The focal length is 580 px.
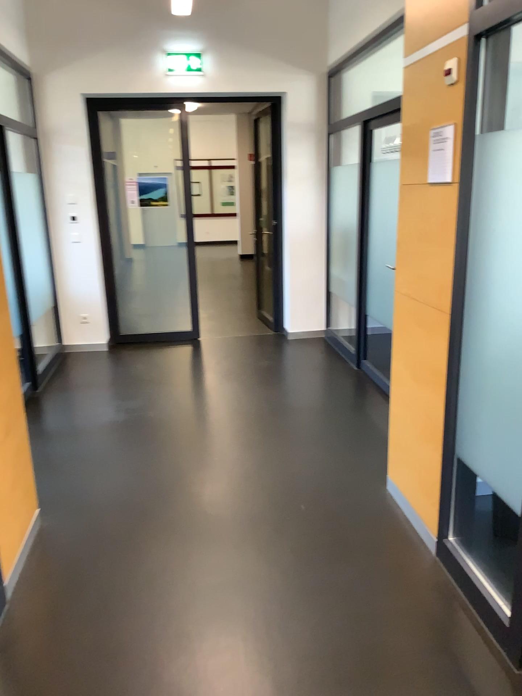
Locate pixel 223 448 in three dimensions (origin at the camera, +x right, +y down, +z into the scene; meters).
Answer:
(-0.23, 0.68, 3.62)

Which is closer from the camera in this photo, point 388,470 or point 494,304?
point 494,304

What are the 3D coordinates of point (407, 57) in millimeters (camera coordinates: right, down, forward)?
(553, -1058, 2162)

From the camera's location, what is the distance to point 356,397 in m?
4.37

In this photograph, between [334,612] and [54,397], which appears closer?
[334,612]

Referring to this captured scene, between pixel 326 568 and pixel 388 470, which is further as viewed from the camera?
pixel 388 470

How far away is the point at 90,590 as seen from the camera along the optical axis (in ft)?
7.76

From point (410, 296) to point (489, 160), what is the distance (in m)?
0.63

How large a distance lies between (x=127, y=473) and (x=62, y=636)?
49.1 inches

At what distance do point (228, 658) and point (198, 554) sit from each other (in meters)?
0.61

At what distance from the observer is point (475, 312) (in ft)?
7.21

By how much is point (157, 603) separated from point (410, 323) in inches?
60.7

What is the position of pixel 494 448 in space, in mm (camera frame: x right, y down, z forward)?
(881, 406, 2170)

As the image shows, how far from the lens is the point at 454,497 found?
9.68 ft

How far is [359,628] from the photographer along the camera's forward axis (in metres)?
2.13

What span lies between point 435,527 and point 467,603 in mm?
394

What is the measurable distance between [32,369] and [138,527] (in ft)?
3.15

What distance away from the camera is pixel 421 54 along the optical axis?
2145 millimetres

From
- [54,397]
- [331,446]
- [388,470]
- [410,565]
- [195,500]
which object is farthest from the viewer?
[54,397]

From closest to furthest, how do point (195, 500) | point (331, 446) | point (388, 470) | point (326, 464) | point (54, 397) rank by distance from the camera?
point (388, 470)
point (195, 500)
point (326, 464)
point (331, 446)
point (54, 397)

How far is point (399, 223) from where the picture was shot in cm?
238

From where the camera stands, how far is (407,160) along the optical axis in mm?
2293

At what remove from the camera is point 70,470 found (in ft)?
11.1
